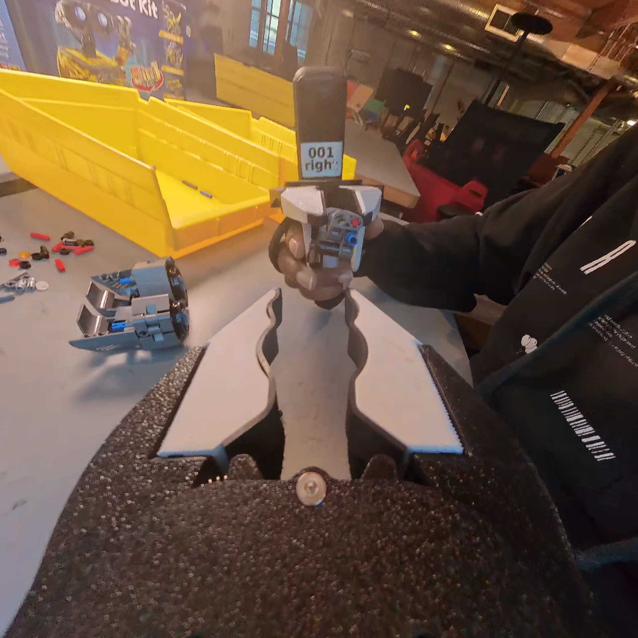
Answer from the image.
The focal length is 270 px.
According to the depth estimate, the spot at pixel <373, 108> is 137 inches from the camera.
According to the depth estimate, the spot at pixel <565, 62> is 169 inches from the camera.
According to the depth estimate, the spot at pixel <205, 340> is 10 inches from the camera.
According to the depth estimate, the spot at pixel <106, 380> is 8 inches from the camera.
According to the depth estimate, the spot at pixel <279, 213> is 18 inches from the camera.
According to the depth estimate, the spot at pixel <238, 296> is 12 inches from the camera.
